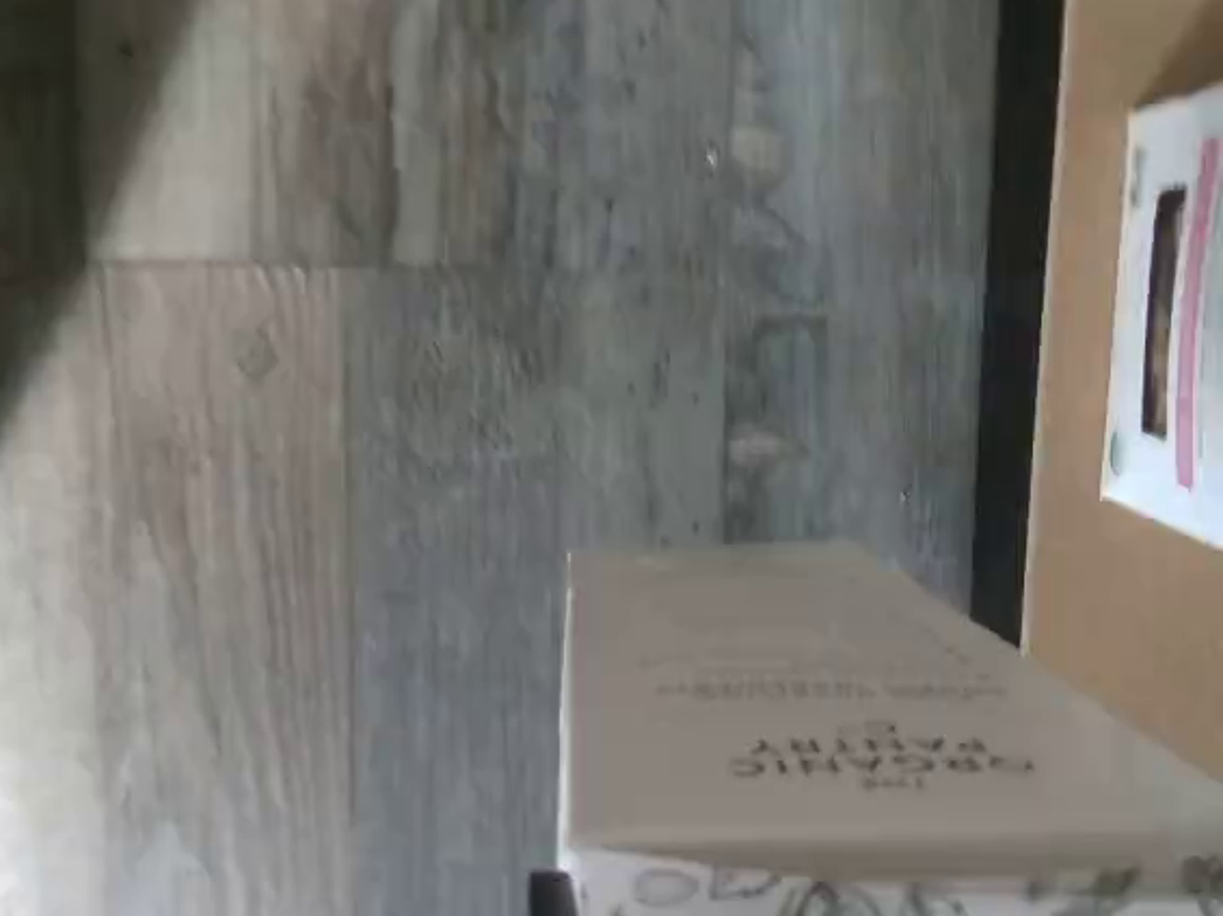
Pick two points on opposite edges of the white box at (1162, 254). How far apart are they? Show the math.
Physical size: about 12.0 cm
Opposite edges: (1162, 104), (1162, 521)
Size in pixels = 521 - 104 = 417 px
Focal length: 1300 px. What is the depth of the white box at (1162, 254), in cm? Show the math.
Distance from the camera = focal length * physical size / size in pixels = 1300 * 12.0 / 417 = 37.4 cm
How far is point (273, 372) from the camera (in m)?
0.49
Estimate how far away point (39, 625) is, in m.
0.50
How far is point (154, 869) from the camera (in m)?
0.51
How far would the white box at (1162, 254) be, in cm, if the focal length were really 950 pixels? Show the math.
Distance from the camera = focal length * physical size / size in pixels = 950 * 12.0 / 417 = 27.3 cm
